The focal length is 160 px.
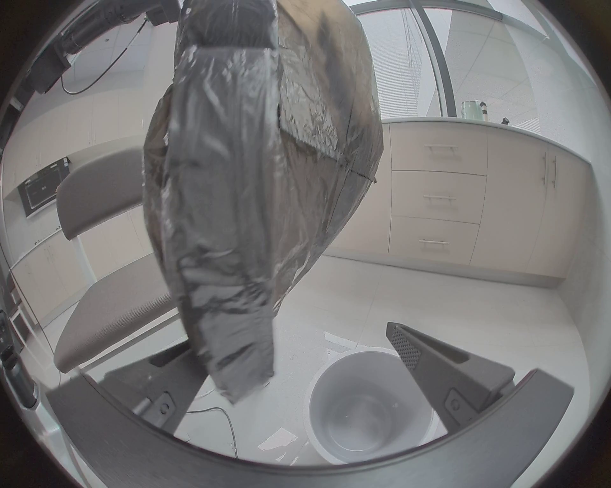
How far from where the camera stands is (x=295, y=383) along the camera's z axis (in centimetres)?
42.5

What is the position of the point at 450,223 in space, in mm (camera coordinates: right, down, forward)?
(682, -95, 614)

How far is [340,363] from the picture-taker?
10.77 inches

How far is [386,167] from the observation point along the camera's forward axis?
68.4 cm

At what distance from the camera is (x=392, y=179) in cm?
69.1

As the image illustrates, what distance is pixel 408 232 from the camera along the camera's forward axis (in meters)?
0.750

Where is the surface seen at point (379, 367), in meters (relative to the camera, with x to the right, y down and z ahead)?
(0.155, 0.261, 0.278)

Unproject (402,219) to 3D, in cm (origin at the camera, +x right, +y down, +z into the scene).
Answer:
(48.4, -11.9, 74.3)

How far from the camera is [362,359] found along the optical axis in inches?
11.01

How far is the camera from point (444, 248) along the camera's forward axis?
0.671 m

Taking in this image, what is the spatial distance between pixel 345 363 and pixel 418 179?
0.768m

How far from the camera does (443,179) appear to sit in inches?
22.12

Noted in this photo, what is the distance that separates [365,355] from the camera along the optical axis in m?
0.278
